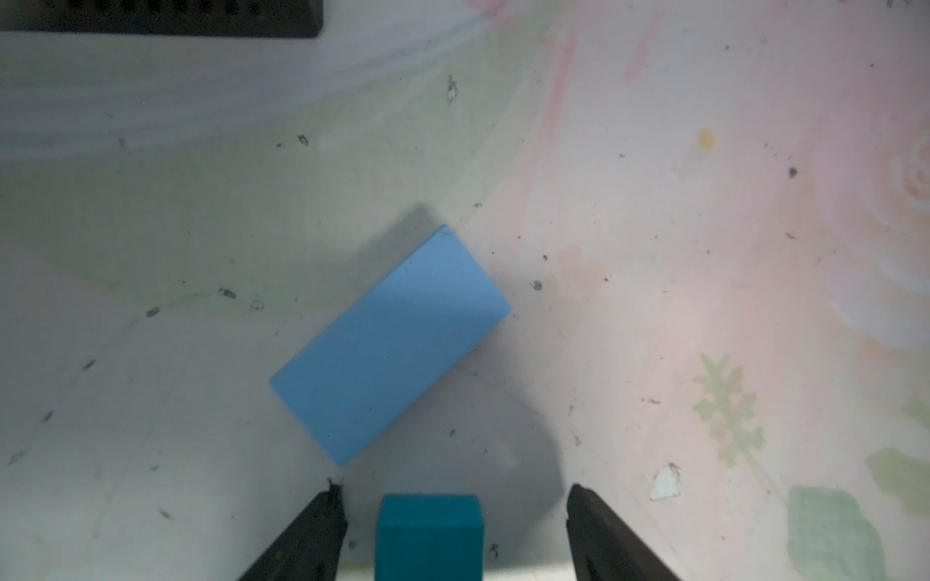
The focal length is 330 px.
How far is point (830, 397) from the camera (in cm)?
10.5
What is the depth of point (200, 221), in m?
0.09
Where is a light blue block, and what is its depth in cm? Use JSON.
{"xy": [421, 319], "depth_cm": 8.6}
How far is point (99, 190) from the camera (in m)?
0.09
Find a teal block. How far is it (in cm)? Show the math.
Position in the image: (431, 529)
Endpoints: (376, 538), (483, 538)
Apparent size = 483 - 376 = 107 px
True size: about 2.7 cm
Depth = focal length * true size / apparent size = 330 * 2.7 / 107 = 8.3 cm
